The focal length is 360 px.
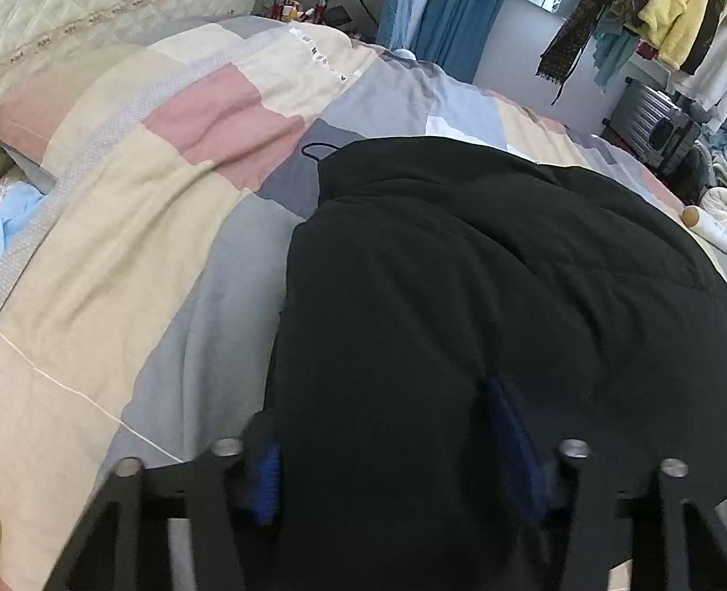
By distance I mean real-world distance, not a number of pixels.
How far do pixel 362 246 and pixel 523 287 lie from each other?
0.217 ft

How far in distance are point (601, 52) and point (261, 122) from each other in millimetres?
1736

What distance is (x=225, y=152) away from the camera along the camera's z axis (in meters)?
0.350

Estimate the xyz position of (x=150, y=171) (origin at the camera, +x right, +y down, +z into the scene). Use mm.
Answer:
(-211, -118, 292)

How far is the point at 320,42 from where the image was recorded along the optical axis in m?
0.562

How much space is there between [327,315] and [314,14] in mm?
1261

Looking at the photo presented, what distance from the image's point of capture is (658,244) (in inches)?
6.18

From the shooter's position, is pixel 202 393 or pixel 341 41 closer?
pixel 202 393

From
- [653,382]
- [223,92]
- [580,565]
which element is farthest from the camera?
[223,92]

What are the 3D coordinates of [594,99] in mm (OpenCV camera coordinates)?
(1431, -1245, 1667)

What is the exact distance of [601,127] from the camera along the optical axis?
5.842 feet

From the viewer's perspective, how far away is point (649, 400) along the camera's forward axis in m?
0.108

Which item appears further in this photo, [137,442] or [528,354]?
[137,442]

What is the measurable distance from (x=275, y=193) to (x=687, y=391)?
1.201 ft

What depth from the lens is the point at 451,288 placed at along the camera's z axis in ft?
0.422

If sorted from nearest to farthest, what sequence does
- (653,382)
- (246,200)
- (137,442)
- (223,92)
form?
(653,382) → (137,442) → (246,200) → (223,92)

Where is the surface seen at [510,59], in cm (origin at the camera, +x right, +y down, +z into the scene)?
(83.3, -140.3, 165.5)

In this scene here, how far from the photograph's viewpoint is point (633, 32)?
92.9 cm

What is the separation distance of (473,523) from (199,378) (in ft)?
0.611

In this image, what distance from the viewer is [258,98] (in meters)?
0.425

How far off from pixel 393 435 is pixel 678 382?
132mm

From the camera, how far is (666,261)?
0.148 meters

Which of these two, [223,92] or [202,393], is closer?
[202,393]
